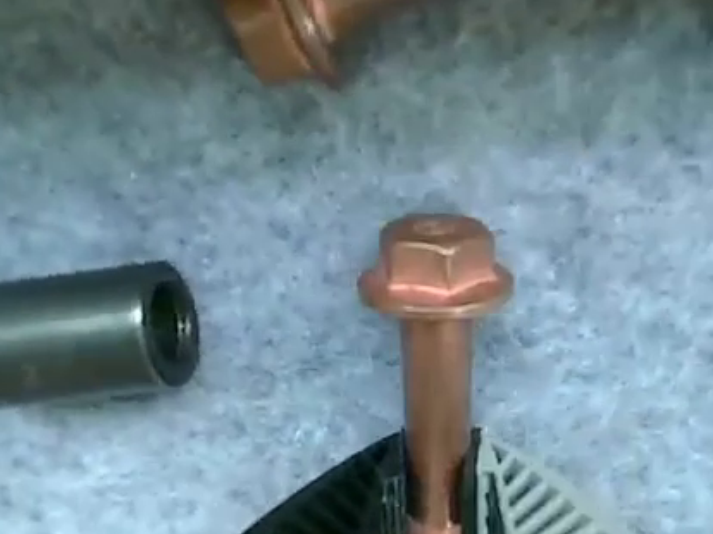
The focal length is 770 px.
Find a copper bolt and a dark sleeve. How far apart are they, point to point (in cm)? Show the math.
Copper bolt: pixel (434, 393), depth ~ 10.8 cm
Dark sleeve: pixel (57, 335), depth ~ 10.2 cm
Gap across the image ~ 5.0 cm
Depth gap = 10.8 - 10.2 = 0.6 cm
Total distance = sqrt(gap across the image**2 + depth gap**2) = sqrt(5.0**2 + 0.6**2) = 5.0 cm
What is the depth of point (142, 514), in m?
0.130
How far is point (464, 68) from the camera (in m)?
0.101
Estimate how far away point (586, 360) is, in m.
0.117
